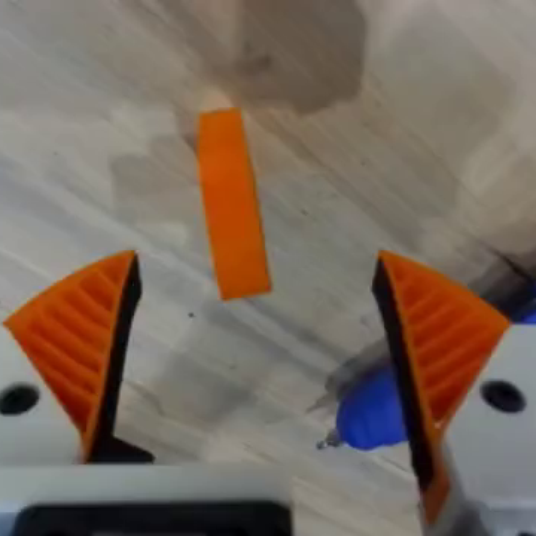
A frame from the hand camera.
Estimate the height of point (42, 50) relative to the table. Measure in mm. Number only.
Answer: 0
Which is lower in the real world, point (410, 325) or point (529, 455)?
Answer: point (410, 325)
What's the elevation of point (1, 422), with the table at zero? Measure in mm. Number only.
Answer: 177
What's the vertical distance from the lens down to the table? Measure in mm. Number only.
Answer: 251
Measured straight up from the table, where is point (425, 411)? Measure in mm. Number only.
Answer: 174
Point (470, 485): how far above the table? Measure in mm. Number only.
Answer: 196
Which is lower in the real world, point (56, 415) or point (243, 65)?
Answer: point (243, 65)
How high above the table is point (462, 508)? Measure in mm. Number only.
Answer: 198
